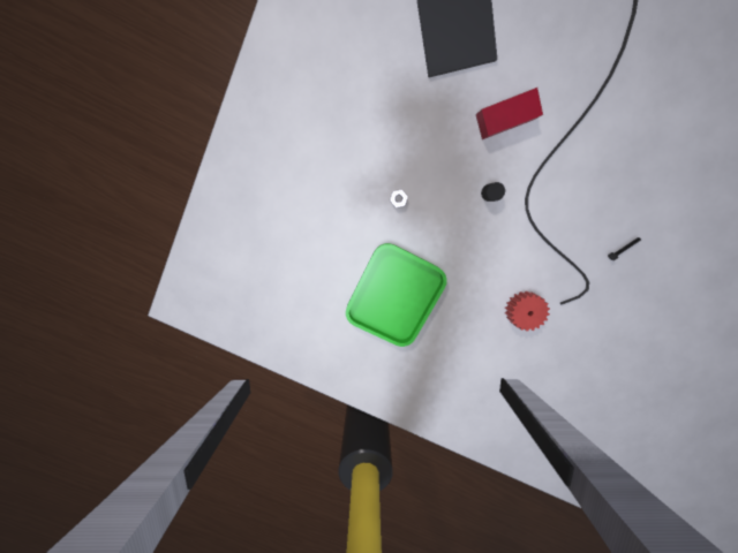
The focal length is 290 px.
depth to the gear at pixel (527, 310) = 0.402 metres.
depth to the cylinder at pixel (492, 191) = 0.367 metres.
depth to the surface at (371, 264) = 0.393 metres.
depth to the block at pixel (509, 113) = 0.345 metres.
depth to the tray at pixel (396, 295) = 0.417 metres.
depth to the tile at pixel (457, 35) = 0.341 metres.
